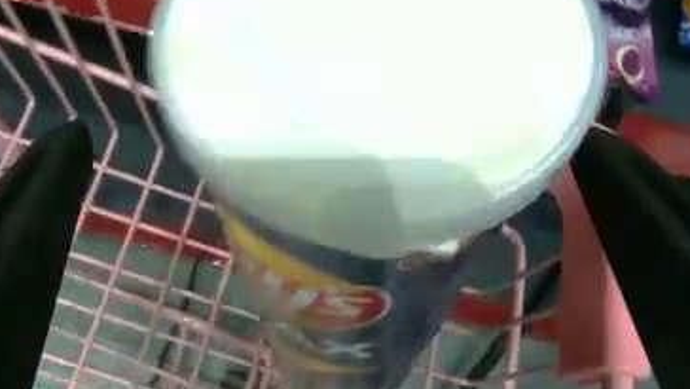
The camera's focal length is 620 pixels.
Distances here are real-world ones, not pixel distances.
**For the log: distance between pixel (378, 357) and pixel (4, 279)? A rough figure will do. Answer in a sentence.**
The distance from pixel (378, 357) to pixel (4, 279) is 87 mm.

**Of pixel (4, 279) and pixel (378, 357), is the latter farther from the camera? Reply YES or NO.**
YES

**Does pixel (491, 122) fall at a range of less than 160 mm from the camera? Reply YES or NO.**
YES

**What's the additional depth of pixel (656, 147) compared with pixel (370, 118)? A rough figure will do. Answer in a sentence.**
The depth of pixel (656, 147) exceeds that of pixel (370, 118) by 409 mm.

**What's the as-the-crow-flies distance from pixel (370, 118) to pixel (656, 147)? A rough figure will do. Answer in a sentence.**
The real-world distance between pixel (370, 118) and pixel (656, 147) is approximately 473 mm.

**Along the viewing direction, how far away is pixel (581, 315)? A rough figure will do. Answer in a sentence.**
The photo places pixel (581, 315) at a depth of 185 mm.

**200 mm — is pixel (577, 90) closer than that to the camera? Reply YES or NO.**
YES

